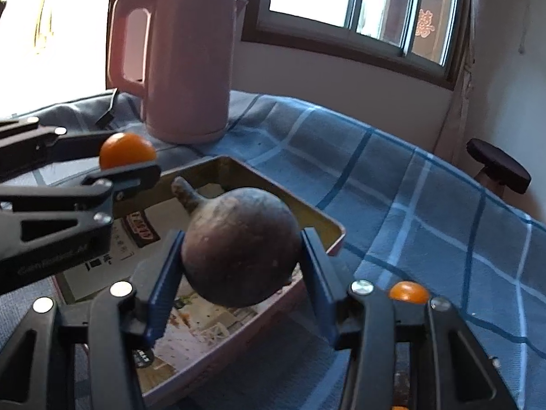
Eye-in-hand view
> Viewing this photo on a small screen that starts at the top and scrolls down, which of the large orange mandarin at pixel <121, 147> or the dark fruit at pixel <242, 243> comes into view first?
the large orange mandarin
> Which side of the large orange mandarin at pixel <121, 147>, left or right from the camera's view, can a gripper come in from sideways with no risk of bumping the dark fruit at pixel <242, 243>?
left
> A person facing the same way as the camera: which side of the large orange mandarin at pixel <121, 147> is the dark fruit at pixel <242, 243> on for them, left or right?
right
